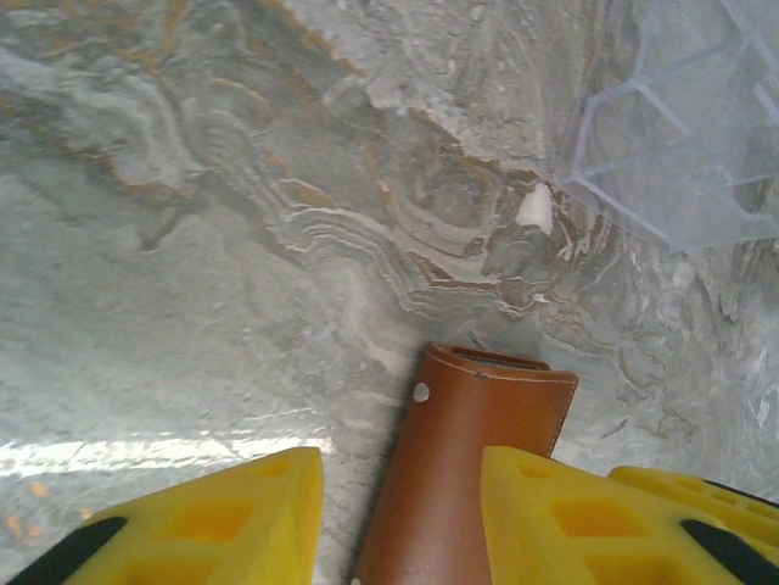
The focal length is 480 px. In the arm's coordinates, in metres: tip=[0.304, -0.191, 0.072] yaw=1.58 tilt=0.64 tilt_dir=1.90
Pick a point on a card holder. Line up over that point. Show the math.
Card holder: pixel (468, 427)
Spot straight below the gripper: (287, 371)
Offset right in the image ≈ 0.052 m
Offset up in the image ≈ -0.024 m
Image right, in the arm's axes = (cos(yaw), sin(yaw)) = (cos(1.58), sin(1.58)) = (-0.009, 1.000)
Image up, in the arm's axes = (-sin(yaw), cos(yaw)) = (-1.000, -0.009)
Move = offset right * image right + offset up * image up = 0.052 * (-0.009, 1.000) + (-0.024) * (-1.000, -0.009) = (0.024, 0.052) m
Goal = tip + move = (0.304, -0.191) + (0.024, 0.052) = (0.328, -0.139) m
Distance to move = sqrt(0.024^2 + 0.052^2) = 0.057 m
Lined up to begin with (within 0.02 m)? 0.057 >= 0.02, so no
